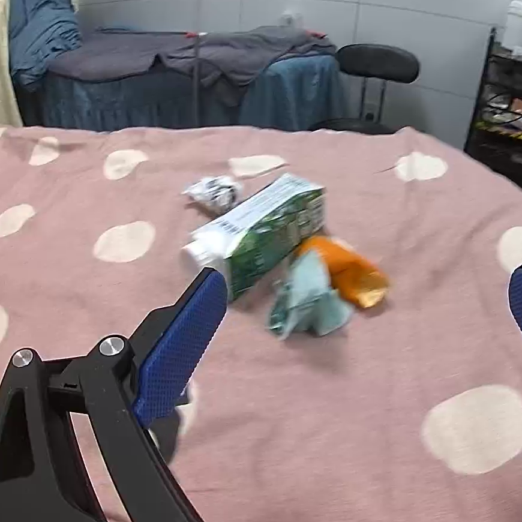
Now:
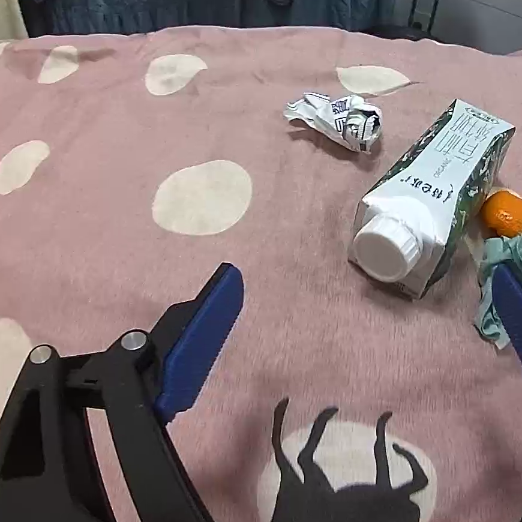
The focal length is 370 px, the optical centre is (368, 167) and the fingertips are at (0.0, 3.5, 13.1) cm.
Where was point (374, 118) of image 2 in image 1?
[231, 190]
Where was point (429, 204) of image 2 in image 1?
[226, 237]
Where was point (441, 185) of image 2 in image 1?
[238, 225]
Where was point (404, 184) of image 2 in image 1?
[215, 225]
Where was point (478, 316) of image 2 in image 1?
[268, 316]
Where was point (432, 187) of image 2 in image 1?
[231, 227]
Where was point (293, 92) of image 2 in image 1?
[197, 177]
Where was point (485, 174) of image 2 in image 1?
[279, 219]
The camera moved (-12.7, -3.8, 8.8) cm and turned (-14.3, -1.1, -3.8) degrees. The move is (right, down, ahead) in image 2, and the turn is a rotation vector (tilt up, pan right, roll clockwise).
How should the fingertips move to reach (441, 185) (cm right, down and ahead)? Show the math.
Match in image 1: (238, 225)
Lens distortion: small
With the camera's turn undone = (238, 225) rotated by (14.3, 1.1, 3.8) degrees = (246, 124)
Shift in x = 246 - 441 = -195 px
Pixels from centre = 246 - 368 = -122 px
Depth = (focal length × move right - pixels from centre × move ahead) / shift = (370 × (-12.7) - (-122) × 8.8) / (-195) = (-4699 - (-1073.6)) / (-195) = -3625.4 / (-195) = 18.6 cm
Right of the camera = (x - centre x) × depth / focal length = (441 - 368) × 18.6 / 370 = 3.7 cm
Down from the camera = (y - centre y) × depth / focal length = (185 - 167) × 18.6 / 370 = 0.9 cm
Offset = (right, down, depth) - fingertips = (3.7, 0.9, 18.6) - (0.0, 3.5, 13.1) = (3.7, -2.6, 5.5) cm
If I closed now, would that point be between the fingertips? no
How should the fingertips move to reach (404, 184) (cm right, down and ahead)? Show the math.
Match in image 1: (215, 225)
Lens distortion: too large to triangulate
Estimated depth ≈ 17.5 cm
Right of the camera = (x - centre x) × depth / focal length = (404 - 368) × 17.5 / 370 = 1.7 cm
Down from the camera = (y - centre y) × depth / focal length = (184 - 167) × 17.5 / 370 = 0.8 cm
Offset = (right, down, depth) - fingertips = (1.7, 0.8, 17.5) - (0.0, 3.5, 13.1) = (1.7, -2.7, 4.4) cm
If I closed now, would that point be between the fingertips? no
